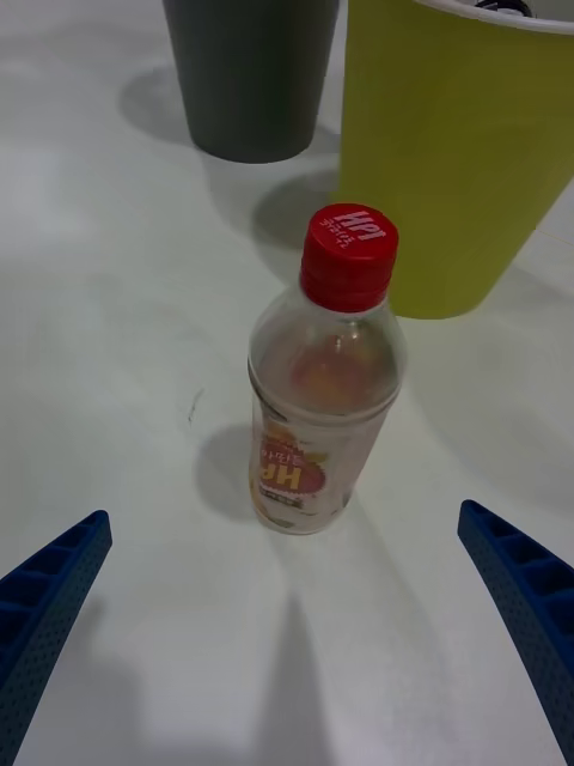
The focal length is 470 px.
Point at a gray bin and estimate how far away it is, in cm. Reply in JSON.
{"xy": [251, 72], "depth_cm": 45.9}
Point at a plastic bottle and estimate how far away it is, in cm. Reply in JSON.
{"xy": [324, 383], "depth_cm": 17.5}
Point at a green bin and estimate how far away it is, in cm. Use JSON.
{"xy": [455, 157], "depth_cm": 28.9}
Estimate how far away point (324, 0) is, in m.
0.434
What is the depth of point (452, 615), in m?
0.282
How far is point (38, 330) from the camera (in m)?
0.383
